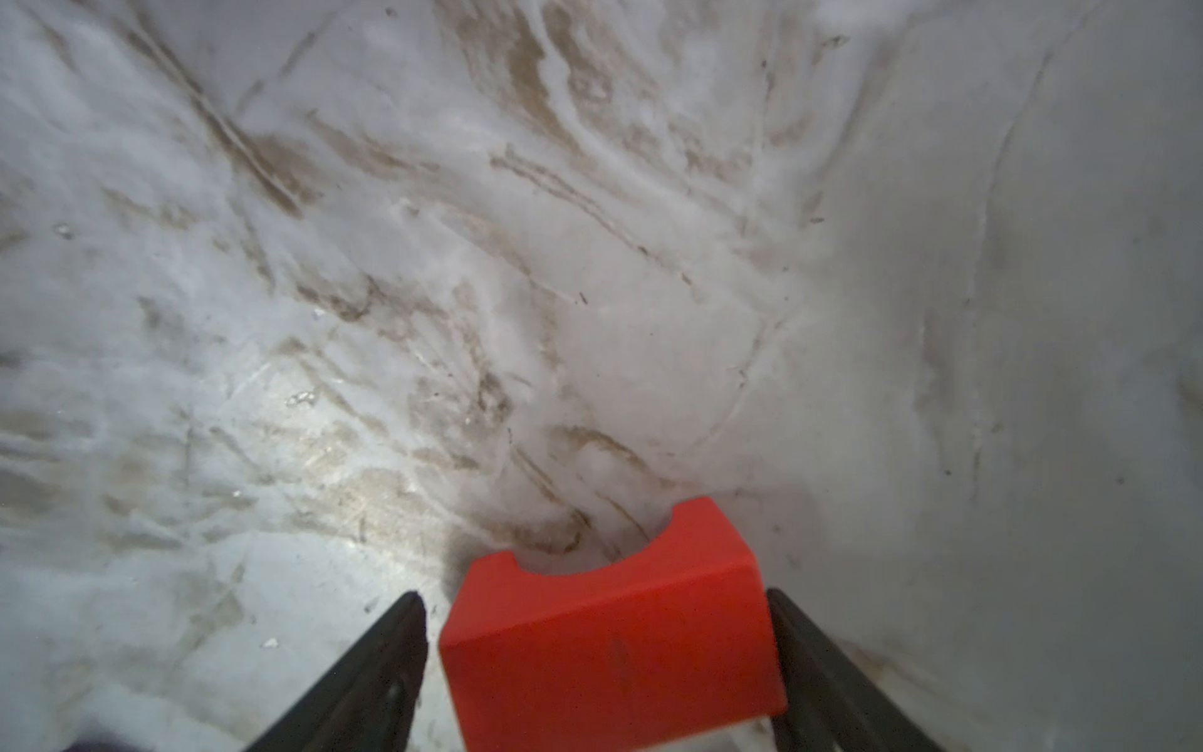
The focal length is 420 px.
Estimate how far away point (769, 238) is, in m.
0.101
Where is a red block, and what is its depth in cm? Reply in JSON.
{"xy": [624, 656], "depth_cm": 7.7}
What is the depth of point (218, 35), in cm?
9.5
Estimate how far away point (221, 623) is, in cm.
10.6
